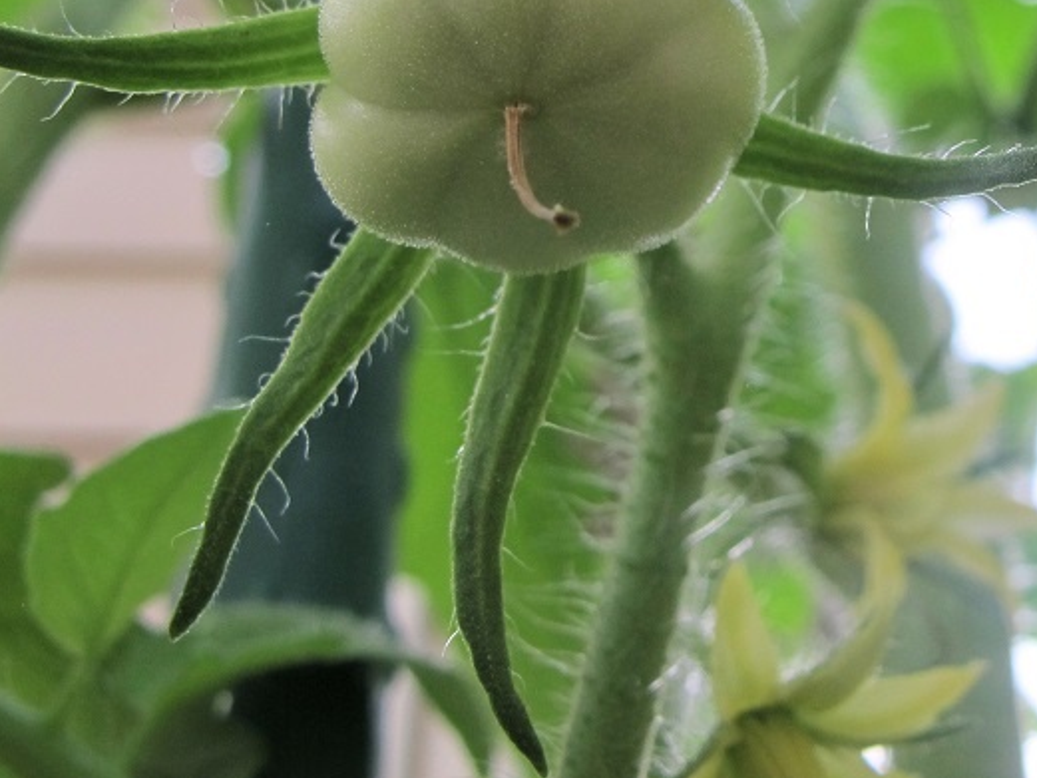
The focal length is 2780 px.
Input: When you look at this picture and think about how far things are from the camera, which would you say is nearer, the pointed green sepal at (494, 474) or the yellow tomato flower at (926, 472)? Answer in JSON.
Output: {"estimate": "pointed green sepal"}
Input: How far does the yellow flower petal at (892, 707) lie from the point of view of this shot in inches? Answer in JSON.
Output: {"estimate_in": 6.3}
